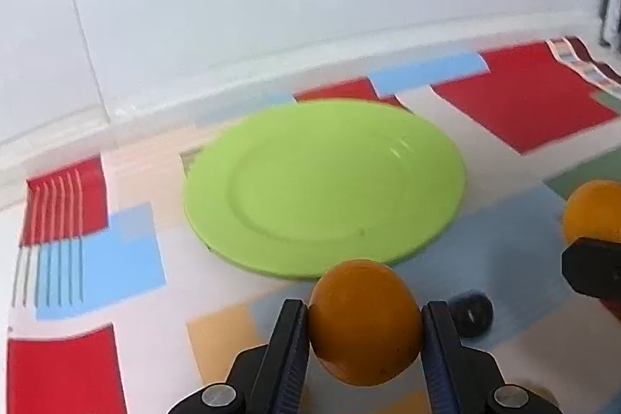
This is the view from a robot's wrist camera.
Prompt: What's the straight distance from the orange @ (362, 311) over to the green plate @ (298, 190) (centimeters)?
Response: The Euclidean distance from the orange @ (362, 311) to the green plate @ (298, 190) measures 24.2 cm.

Prompt: The orange @ (362, 311) width (centimeters)?
Response: A gripper closing on the orange @ (362, 311) needs an opening of about 3.0 cm.

Prompt: between the orange @ (362, 311) and the green plate which is further from camera
Response: Between the orange @ (362, 311) and the green plate, the one lying at greater depth is the green plate.

